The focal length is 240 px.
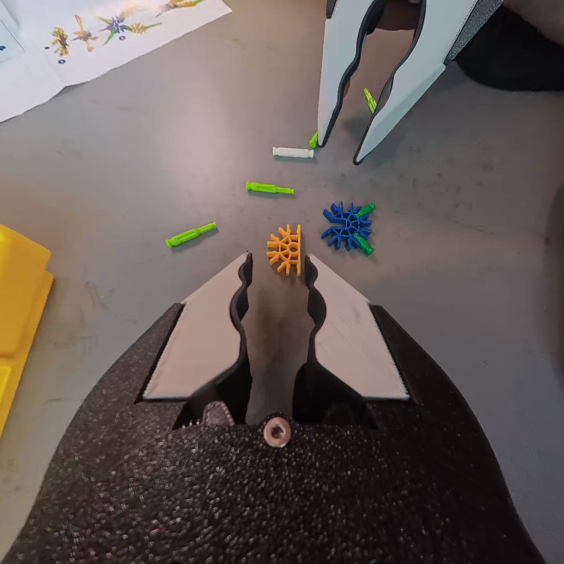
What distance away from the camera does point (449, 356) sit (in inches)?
5.87

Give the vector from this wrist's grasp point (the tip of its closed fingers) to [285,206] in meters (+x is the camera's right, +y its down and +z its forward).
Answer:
(0.003, -0.044, 0.030)

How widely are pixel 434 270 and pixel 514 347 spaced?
66 millimetres

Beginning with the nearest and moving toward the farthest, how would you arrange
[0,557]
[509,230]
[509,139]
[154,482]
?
[154,482] < [0,557] < [509,230] < [509,139]

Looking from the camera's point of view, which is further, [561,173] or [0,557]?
[561,173]

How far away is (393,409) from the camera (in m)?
0.06

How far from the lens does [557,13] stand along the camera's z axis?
17.9 cm

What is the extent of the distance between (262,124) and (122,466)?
236 mm

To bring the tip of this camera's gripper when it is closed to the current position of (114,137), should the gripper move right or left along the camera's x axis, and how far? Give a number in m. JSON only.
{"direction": "left", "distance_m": 0.143}

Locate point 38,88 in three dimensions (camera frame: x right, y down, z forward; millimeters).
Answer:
(-223, -177, 217)

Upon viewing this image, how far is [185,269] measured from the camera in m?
0.17

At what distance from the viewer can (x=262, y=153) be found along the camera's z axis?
0.647 feet

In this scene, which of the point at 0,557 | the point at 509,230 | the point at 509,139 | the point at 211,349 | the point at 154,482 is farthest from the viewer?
the point at 509,139

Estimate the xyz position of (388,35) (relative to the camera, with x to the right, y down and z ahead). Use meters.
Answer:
(0.108, -0.250, 0.240)

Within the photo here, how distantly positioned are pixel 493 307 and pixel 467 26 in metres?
0.16

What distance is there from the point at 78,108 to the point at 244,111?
0.490 ft

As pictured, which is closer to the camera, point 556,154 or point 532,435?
point 532,435

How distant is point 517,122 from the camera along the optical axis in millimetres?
205

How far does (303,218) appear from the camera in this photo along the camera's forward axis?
7.05 inches

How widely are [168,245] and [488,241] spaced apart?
23.1 cm

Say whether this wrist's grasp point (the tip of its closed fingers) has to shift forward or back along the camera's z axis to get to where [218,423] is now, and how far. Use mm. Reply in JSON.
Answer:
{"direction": "back", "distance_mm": 96}

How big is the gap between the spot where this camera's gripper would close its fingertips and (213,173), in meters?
0.10

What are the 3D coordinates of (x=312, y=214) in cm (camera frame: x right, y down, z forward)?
(2.3, -5.1, 18.0)

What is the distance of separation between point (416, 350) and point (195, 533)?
7.2 cm

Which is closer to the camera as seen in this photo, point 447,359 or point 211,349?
point 211,349

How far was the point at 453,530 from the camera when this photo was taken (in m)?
0.04

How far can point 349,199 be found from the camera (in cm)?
18.4
